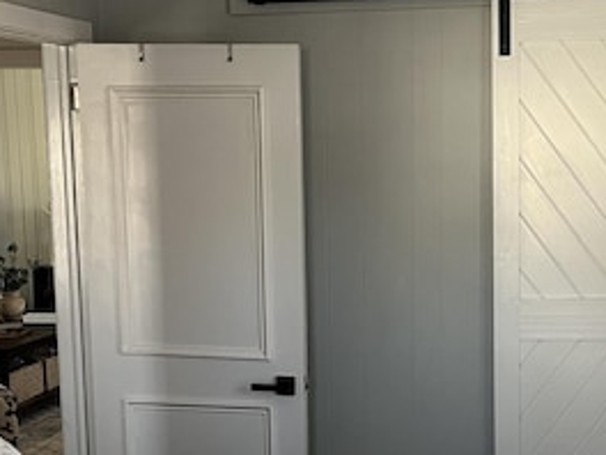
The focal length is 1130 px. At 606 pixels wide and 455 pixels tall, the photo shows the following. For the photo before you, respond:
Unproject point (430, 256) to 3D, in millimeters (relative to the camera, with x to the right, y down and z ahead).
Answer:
(438, 99, 3873)

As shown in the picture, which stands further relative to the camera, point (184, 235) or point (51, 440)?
point (51, 440)

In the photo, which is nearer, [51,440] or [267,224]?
[267,224]

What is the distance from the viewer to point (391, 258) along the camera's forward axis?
3.91 m

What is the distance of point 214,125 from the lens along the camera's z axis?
378 cm

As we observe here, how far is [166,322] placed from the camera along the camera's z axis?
3.86 metres

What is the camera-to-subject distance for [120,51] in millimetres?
3793

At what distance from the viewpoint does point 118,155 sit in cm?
383

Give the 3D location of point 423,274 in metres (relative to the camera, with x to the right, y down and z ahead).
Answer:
(0.42, 0.16, 3.88)

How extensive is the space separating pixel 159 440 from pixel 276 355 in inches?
20.2

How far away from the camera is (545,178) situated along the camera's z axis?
3662 mm

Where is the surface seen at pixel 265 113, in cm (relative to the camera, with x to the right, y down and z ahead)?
(-12, -36, 373)

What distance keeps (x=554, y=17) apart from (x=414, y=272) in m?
0.96

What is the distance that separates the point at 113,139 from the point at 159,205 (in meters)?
0.26

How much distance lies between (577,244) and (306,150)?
3.23 feet

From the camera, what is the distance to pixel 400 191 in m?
3.89

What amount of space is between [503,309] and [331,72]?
39.1 inches

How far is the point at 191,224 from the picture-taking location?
3.82m

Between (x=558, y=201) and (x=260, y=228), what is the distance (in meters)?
0.98

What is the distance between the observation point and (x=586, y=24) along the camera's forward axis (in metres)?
3.61
